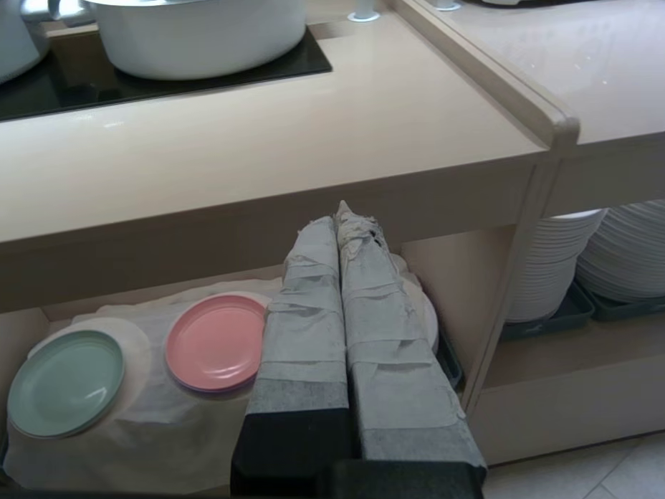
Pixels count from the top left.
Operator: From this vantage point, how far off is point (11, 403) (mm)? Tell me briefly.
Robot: Maybe 704mm.
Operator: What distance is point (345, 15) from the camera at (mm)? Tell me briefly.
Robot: 825mm, roughly.
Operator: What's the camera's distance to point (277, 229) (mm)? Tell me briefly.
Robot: About 460mm.
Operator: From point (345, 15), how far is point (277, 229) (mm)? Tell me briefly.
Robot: Somewhere around 545mm.
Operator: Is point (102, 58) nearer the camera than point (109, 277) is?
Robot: no
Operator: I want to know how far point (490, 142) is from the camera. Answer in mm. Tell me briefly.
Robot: Approximately 489mm.
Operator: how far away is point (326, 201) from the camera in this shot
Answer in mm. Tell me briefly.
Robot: Point (326, 201) sits about 451mm away.
